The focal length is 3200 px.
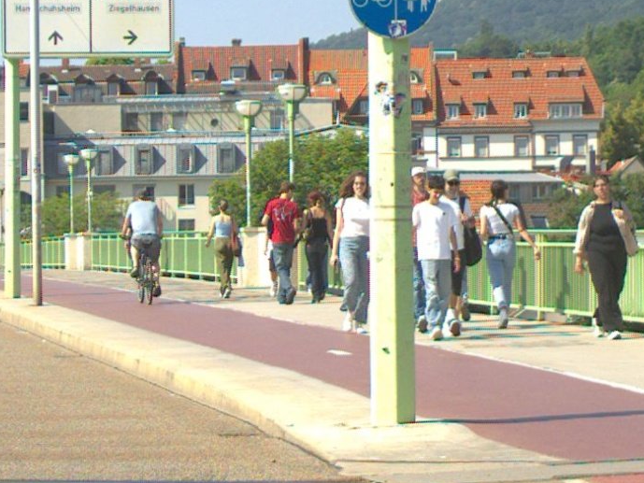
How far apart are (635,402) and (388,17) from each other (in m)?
3.12

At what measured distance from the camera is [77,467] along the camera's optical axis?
18356 millimetres

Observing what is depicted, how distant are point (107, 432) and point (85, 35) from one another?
3602cm

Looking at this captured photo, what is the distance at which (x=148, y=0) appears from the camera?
186 ft

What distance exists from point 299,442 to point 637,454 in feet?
8.07

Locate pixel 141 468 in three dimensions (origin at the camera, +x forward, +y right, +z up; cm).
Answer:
(1842, -104, -130)

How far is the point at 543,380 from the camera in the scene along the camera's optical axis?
23733 millimetres

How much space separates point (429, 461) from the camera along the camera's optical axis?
18.7 meters

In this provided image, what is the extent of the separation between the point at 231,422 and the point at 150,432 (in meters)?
1.26

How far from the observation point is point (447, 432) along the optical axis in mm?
20192

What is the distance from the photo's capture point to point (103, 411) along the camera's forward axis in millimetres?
22953

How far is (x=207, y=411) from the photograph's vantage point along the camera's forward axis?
22908 millimetres

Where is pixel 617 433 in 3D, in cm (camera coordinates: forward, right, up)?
(2001, 184, -118)

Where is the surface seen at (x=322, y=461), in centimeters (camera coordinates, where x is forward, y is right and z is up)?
(1892, 1, -129)

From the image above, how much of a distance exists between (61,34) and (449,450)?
1273 inches

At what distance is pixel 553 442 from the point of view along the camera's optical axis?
19698 millimetres

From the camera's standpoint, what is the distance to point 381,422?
20485mm

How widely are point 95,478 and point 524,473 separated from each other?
7.93 feet
